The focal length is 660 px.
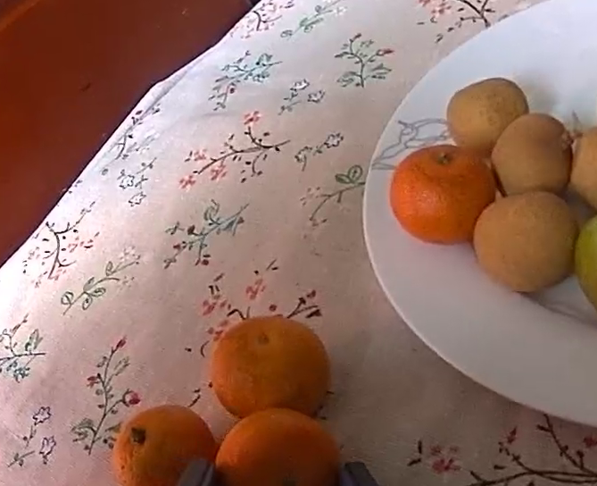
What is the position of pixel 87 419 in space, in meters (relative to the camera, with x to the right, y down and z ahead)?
(-0.080, 0.065, 0.236)

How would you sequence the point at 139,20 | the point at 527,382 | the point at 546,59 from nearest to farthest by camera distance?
1. the point at 527,382
2. the point at 546,59
3. the point at 139,20

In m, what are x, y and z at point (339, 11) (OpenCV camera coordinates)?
(0.024, -0.136, 0.373)

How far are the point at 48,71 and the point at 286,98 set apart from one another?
14.8cm

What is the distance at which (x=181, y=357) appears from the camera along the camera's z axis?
236mm

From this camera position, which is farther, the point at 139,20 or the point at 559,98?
the point at 139,20

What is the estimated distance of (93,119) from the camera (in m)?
0.394

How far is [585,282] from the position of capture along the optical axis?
0.155 m

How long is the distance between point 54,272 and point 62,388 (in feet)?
0.286

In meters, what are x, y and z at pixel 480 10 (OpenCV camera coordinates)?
(0.089, -0.115, 0.305)

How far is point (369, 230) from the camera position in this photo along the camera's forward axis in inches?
8.42

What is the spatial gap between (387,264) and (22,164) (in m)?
0.257

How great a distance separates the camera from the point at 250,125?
1.074 ft

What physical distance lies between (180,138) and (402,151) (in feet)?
0.503

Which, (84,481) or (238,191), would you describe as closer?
(84,481)

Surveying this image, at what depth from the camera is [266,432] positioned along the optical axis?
0.438 ft

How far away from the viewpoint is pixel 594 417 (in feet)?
0.448

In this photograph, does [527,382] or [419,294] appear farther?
[419,294]

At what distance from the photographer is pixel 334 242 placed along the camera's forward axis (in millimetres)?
239

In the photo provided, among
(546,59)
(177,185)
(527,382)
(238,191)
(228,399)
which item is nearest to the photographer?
(527,382)

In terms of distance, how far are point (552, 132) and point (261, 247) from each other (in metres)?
0.121

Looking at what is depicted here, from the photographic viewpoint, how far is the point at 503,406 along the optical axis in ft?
0.539

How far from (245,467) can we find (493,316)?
8.1 centimetres
